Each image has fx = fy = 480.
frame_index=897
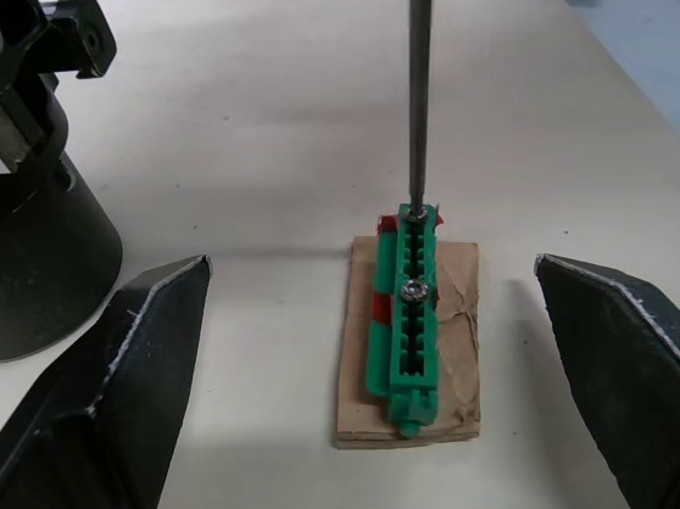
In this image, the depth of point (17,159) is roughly 7.1 cm.
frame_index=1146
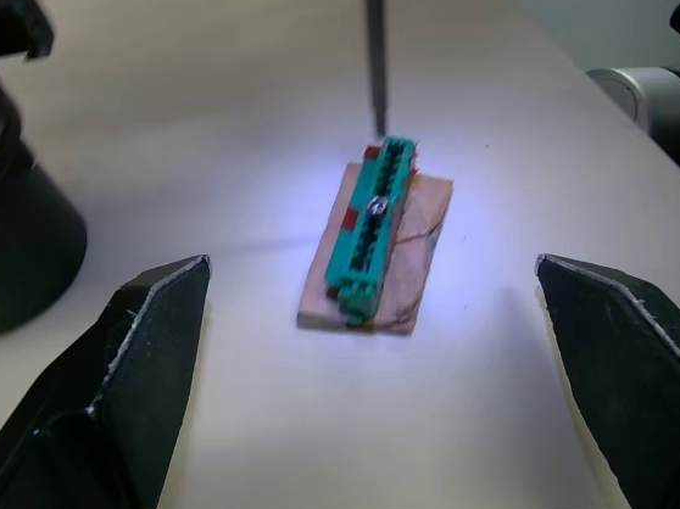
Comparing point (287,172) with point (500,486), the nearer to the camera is point (500,486).
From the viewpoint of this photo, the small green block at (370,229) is 10.9 cm away.
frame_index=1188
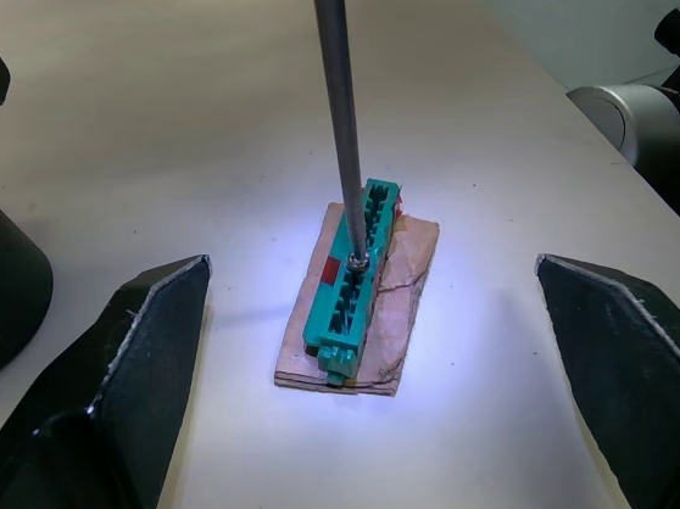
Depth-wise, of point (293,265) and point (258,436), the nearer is point (258,436).
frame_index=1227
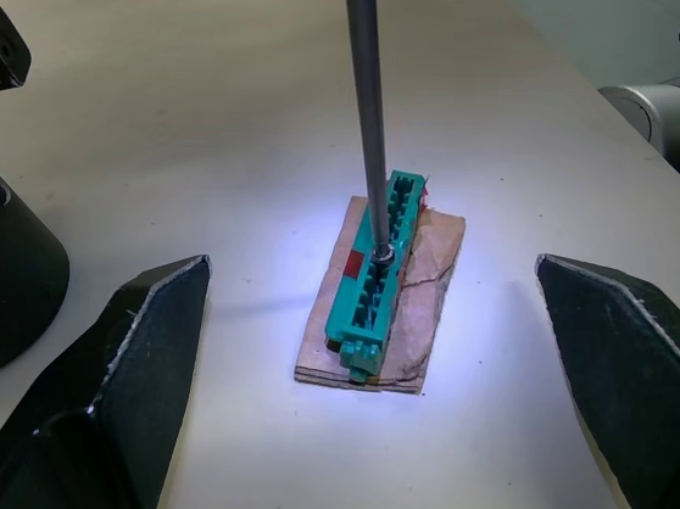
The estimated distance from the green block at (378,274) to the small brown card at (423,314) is 1.4 cm.
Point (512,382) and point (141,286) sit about 7.4 cm from each other.
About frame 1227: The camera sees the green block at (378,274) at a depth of 10.0 cm.
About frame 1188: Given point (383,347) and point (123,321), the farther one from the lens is point (383,347).
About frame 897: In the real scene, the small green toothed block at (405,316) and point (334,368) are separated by 2.0 cm, point to point.
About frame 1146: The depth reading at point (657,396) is 6.6 cm.
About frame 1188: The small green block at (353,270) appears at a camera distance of 10.1 cm.
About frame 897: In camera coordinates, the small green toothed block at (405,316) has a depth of 9.4 cm.
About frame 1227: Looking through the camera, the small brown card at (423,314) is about 10.5 cm away.
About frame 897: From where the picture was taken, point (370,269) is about 11.3 cm away.
